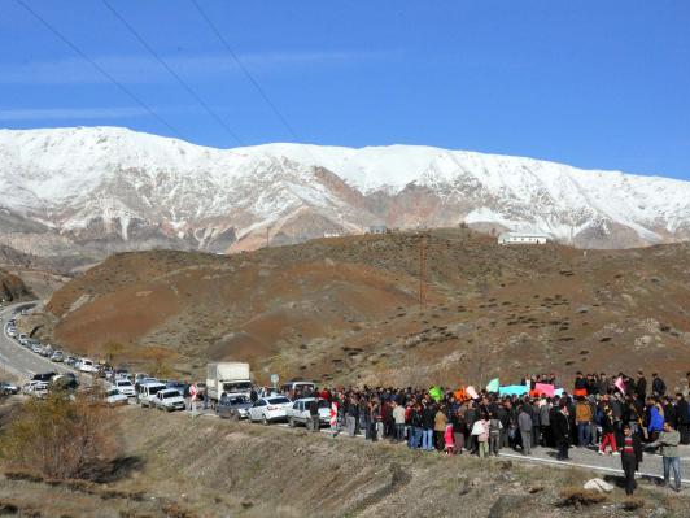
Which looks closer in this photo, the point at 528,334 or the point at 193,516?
the point at 193,516

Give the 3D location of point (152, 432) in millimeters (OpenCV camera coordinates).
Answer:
(-10896, 9834, 55085)

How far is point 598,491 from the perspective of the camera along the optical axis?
2279cm

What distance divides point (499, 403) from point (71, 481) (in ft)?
57.8

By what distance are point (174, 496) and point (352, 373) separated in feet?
133

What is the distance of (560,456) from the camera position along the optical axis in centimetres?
2779

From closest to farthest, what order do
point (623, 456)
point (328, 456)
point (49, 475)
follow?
point (623, 456) < point (328, 456) < point (49, 475)

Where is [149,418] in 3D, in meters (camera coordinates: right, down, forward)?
(-11.71, 9.57, 58.42)

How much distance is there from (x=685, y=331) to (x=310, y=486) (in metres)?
48.4

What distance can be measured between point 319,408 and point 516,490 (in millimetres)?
18275

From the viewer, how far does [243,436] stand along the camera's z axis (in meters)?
44.5

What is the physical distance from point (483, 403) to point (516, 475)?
16.6ft

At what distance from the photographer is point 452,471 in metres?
28.6

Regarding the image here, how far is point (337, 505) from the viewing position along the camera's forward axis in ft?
104

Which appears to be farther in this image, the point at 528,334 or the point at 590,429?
the point at 528,334

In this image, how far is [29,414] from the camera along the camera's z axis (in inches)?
2037

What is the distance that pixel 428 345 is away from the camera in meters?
78.7

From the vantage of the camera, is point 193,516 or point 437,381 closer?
point 193,516

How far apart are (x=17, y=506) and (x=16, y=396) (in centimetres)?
5402

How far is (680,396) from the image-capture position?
28456 mm

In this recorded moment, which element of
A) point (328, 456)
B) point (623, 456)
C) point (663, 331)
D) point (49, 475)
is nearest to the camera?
point (623, 456)

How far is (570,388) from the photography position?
2382 inches

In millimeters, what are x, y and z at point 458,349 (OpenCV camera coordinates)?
(8613, 6894, 74059)
